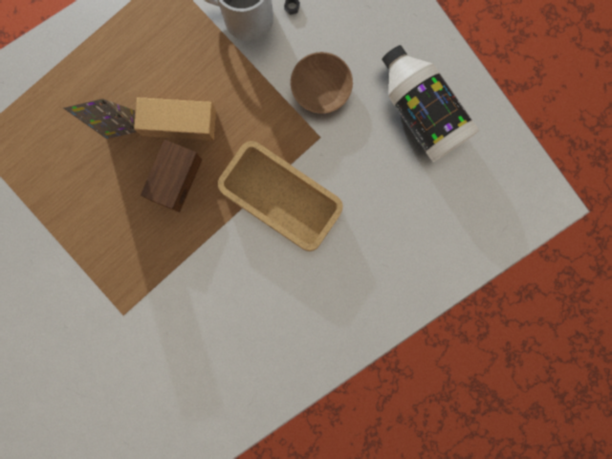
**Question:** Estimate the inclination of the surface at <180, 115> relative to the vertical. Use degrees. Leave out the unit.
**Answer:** 90

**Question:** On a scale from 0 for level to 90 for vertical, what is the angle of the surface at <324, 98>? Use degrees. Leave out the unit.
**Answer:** 0

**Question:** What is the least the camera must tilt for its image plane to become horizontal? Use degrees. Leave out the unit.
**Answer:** 5

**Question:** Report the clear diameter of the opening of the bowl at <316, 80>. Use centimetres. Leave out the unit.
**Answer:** 8

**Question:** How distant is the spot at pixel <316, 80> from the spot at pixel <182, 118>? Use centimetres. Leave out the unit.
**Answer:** 18

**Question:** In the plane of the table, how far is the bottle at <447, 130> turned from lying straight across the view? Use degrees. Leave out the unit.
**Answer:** 57

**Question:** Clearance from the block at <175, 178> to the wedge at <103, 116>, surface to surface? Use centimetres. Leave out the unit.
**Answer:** 5

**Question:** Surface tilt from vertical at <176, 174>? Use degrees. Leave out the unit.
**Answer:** 90

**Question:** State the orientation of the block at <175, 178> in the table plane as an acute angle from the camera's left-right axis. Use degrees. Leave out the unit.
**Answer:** 68

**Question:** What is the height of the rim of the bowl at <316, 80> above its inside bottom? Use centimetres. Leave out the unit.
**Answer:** 2

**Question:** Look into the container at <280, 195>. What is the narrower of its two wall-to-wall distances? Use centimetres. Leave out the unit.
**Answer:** 6

